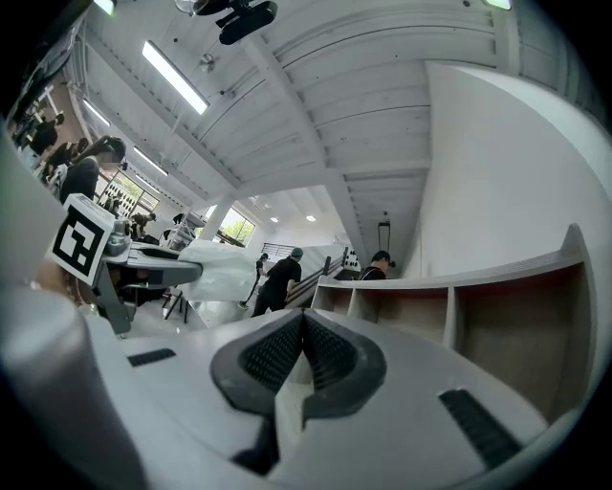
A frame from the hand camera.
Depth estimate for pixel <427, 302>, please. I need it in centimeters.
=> The estimated depth of pixel <427, 302> from the camera is 32.2 centimeters.
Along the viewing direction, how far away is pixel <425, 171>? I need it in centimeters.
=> Seen from the camera, pixel <425, 171> lies at a depth of 137.9 centimeters.
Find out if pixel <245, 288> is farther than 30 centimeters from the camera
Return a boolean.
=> False
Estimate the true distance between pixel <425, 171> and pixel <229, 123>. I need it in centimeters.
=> Taking depth into account, pixel <425, 171> and pixel <229, 123> are 269.3 centimeters apart.
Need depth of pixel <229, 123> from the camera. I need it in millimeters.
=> Looking through the camera, pixel <229, 123> is about 1583 millimeters away.
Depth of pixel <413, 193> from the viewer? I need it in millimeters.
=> Along the camera's viewing axis, pixel <413, 193> is 1737 millimeters out.
